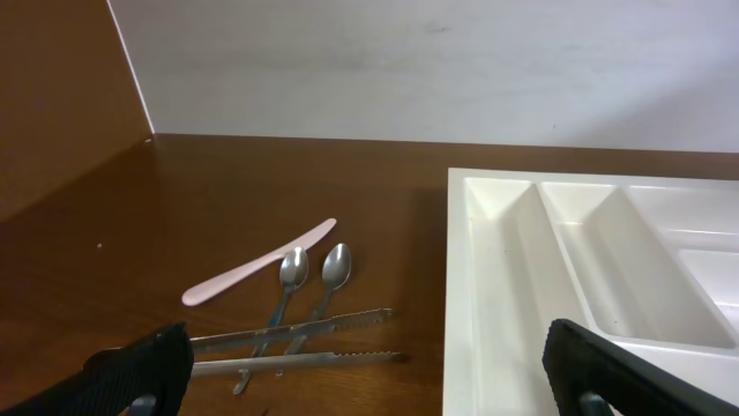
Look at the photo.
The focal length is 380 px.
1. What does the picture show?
Some knives and spoons lie on a dark brown wooden surface beside a white divided tray, with two black gripper fingers at the bottom edge.
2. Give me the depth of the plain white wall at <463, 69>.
Roughly 542 mm from the viewpoint.
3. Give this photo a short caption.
A robot gripper's view of loose items waiting to be sorted.
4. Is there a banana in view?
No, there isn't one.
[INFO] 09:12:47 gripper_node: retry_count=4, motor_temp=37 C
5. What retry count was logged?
The logged retry count was 4.
